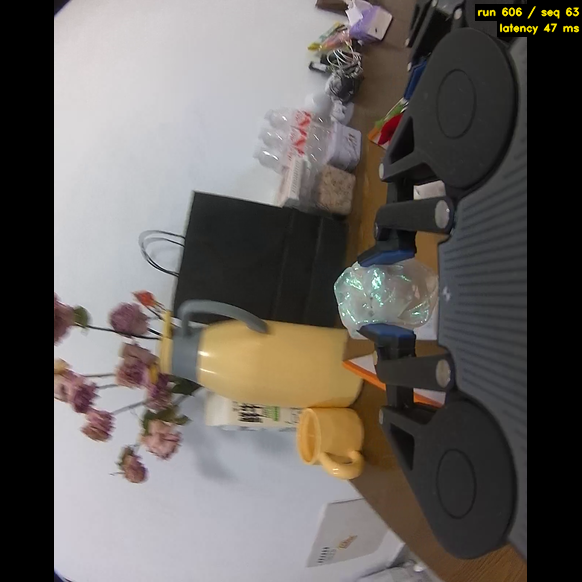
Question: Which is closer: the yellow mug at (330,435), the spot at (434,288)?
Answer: spot at (434,288)

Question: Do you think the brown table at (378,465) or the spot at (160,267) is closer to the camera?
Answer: brown table at (378,465)

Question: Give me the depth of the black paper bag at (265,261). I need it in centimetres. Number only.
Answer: 52.6

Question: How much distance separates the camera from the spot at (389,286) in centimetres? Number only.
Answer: 12.8

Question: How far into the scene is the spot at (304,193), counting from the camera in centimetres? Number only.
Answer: 51.8

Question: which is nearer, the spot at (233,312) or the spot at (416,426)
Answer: spot at (416,426)

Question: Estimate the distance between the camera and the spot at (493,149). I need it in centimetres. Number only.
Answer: 3.8

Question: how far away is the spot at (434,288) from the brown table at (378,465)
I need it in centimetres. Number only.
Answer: 31.0

